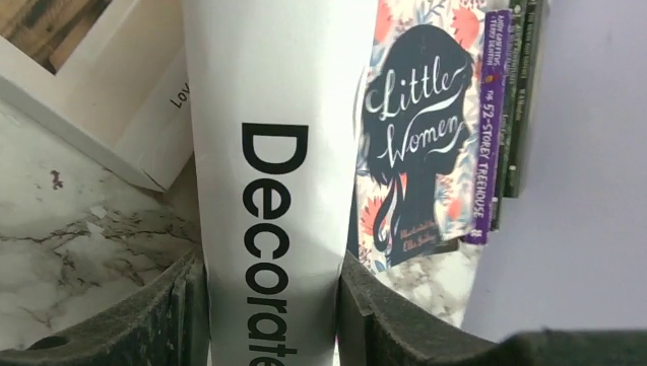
Query: Pick the nearer of point column 221, row 239 and point column 57, row 189.
Result: Point column 221, row 239
Query: In this picture, how far from the camera is point column 547, row 48 in centimetres?
Result: 66.4 cm
Query: Tell me how far into the scene point column 180, row 285 sits, measured from the camera. Give it in centimetres.
Result: 10.3 cm
Query: Compute the norm of the vector from point column 221, row 239 to point column 180, row 285. Give it in centimetres.
Result: 1.7 cm
Query: Distance of point column 430, row 125 from the lens in centimetres?
Result: 31.2 cm
Query: Distance, point column 547, row 48 to point column 430, row 125 in centimetres?
Result: 45.7 cm
